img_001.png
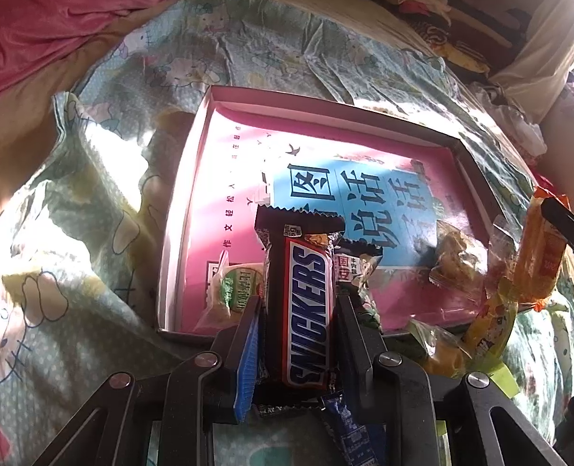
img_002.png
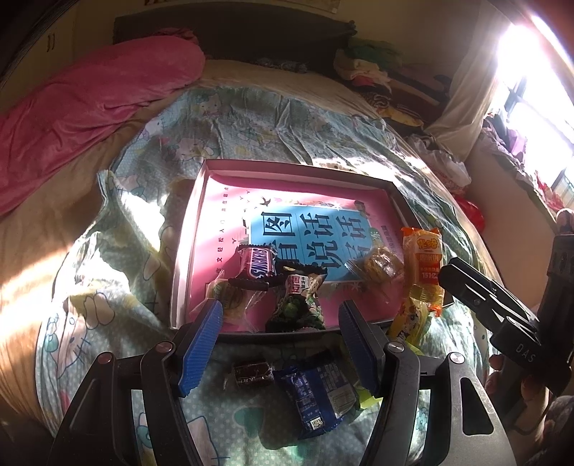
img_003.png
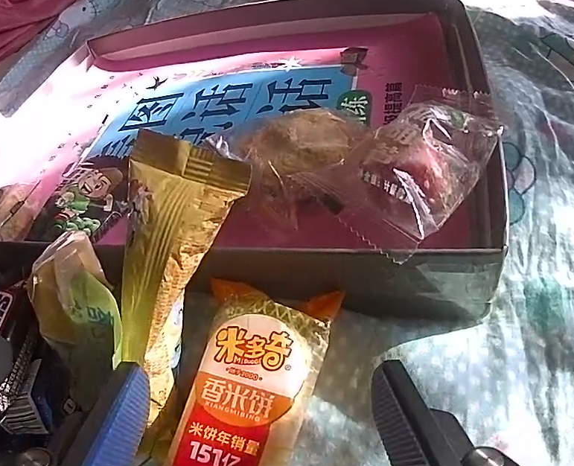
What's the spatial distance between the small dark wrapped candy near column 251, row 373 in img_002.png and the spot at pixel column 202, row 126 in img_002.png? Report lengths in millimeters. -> 444 mm
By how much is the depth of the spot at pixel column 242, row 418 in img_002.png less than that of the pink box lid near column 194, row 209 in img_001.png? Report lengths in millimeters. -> 67 mm
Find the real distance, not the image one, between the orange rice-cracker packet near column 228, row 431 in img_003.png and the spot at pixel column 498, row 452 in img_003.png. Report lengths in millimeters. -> 81 mm
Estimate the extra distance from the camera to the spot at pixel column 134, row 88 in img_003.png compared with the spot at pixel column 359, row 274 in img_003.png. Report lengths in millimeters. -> 173 mm
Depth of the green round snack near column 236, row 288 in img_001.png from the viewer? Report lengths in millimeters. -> 151 mm
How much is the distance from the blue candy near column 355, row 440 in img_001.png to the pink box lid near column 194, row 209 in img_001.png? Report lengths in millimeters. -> 180 mm
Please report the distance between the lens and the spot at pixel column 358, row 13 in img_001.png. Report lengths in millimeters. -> 837 mm
